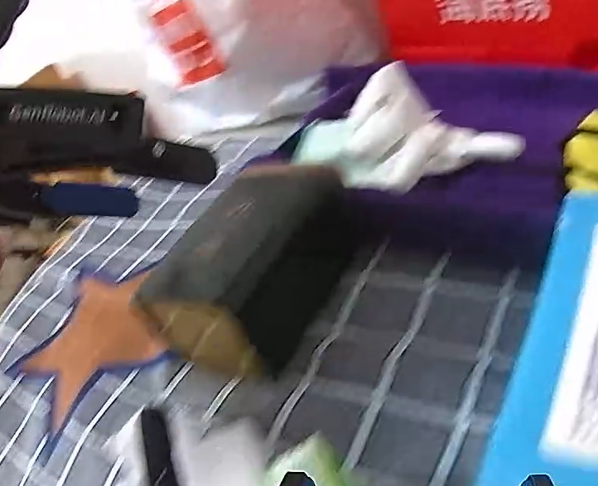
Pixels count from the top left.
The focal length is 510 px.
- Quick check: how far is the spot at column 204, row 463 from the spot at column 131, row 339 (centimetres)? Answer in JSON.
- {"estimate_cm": 18.3}
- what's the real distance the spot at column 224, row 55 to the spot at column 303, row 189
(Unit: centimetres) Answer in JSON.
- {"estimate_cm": 24.9}
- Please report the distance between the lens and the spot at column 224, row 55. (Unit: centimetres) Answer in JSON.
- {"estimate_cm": 46.8}
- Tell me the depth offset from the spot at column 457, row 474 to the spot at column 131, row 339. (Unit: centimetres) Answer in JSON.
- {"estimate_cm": 15.6}
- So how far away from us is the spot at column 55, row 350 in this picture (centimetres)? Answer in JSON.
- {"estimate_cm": 37.6}
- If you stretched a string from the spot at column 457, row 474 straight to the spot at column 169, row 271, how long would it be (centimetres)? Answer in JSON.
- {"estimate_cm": 17.9}
